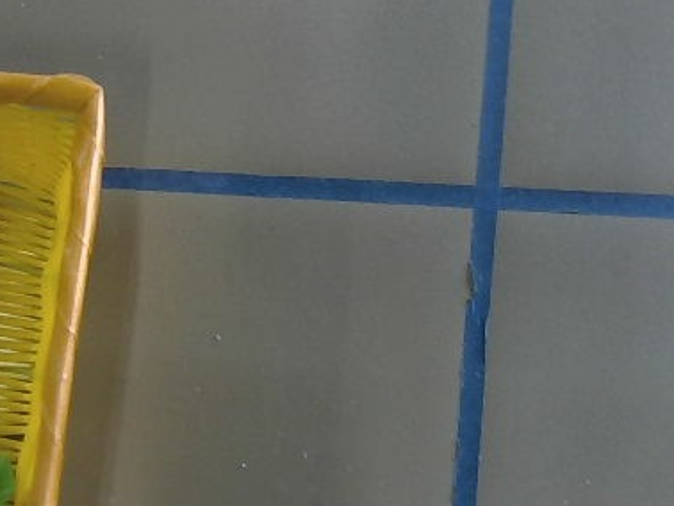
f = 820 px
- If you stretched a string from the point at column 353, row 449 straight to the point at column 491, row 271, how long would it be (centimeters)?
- 9.8 centimeters
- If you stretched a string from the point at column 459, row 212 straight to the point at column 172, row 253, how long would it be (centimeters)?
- 12.9 centimeters
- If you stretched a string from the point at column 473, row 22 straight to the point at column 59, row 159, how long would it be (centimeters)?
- 18.9 centimeters
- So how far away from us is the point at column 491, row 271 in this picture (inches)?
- 14.2 inches
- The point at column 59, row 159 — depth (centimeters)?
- 34.1 centimeters
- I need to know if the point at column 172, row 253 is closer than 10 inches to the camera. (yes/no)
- no
